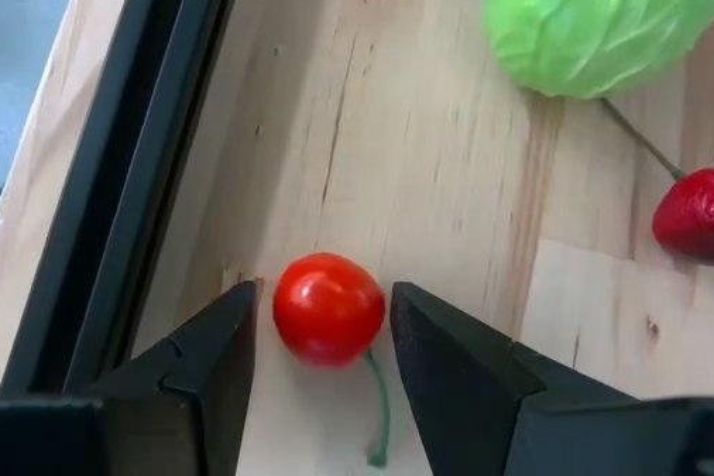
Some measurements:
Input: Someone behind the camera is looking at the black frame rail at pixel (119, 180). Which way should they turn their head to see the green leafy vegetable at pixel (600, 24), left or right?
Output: right
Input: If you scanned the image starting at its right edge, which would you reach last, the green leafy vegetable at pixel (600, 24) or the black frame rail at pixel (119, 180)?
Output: the black frame rail
